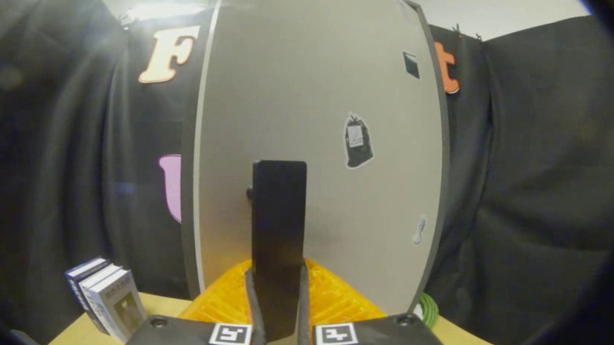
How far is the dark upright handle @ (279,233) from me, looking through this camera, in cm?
12.3
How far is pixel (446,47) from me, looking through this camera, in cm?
77.9
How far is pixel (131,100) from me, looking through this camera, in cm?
65.8
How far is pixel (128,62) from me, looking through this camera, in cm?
65.3
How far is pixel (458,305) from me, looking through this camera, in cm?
79.6
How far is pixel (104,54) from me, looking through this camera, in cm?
56.2
